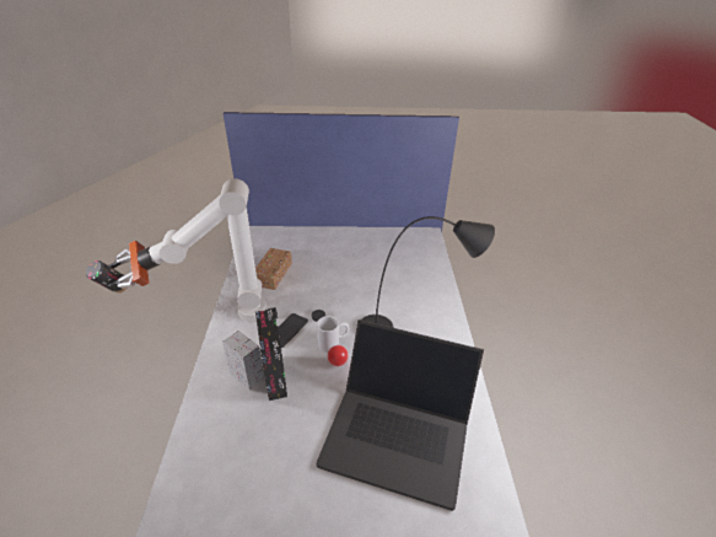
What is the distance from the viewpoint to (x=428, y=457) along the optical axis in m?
1.18

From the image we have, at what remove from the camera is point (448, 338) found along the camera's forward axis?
5.001ft

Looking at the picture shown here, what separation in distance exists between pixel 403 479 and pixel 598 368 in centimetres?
171.0

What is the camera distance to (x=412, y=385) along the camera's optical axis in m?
1.28

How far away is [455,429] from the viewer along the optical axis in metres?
1.24

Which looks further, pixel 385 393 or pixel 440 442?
pixel 385 393

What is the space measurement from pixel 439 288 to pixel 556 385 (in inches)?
40.81

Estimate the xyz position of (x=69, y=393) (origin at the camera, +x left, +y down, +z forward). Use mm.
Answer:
(1396, 606, 2214)

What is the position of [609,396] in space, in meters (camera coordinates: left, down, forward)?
(-1.258, 0.638, 2.239)

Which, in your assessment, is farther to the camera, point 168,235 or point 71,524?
point 71,524

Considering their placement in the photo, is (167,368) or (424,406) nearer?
(424,406)

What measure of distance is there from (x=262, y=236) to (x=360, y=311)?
0.64 meters

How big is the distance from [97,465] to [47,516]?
229mm

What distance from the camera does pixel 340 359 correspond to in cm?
138.4

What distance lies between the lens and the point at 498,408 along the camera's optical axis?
7.138ft

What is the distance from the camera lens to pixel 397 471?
3.761 ft

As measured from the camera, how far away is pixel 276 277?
5.580 ft
